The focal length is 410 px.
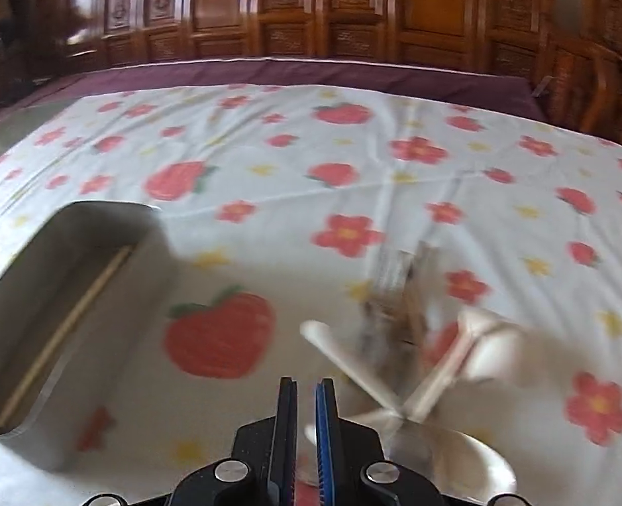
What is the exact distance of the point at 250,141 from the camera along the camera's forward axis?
49.6 centimetres

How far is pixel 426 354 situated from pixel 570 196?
29.3 centimetres

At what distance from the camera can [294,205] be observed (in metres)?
0.387

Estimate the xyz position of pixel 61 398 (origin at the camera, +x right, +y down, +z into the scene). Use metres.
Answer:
(-0.144, 0.080, 0.192)

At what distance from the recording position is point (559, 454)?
0.194 m

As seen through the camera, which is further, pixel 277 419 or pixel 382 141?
pixel 382 141

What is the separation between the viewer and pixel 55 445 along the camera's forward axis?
18.5cm

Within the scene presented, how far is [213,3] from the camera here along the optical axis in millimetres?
1201

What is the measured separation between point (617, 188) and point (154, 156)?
0.600 m

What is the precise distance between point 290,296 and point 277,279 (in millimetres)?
21

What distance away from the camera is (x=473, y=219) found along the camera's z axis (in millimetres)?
363

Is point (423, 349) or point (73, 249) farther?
point (73, 249)

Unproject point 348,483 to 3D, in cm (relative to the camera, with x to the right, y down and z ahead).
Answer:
(0.8, 4.7, 7.5)

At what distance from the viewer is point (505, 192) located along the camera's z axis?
39.7cm

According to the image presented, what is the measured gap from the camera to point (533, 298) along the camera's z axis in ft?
0.945

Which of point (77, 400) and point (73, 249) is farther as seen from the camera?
point (73, 249)

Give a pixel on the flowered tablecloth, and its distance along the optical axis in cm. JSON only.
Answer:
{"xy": [242, 162], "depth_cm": 45.6}

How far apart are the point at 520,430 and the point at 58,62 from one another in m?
2.074
